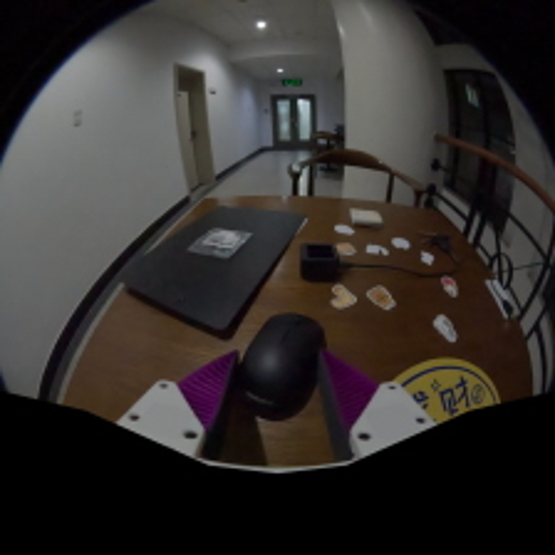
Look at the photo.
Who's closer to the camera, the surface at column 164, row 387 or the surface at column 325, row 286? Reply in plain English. Of the surface at column 325, row 286 and the surface at column 164, row 387, the one nearer the lens is the surface at column 164, row 387.
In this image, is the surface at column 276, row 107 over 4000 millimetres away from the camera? Yes.
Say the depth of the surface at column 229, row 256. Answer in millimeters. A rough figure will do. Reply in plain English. The surface at column 229, row 256 has a depth from the camera of 320 millimetres.
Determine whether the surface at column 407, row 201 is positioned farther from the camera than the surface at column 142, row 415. Yes.
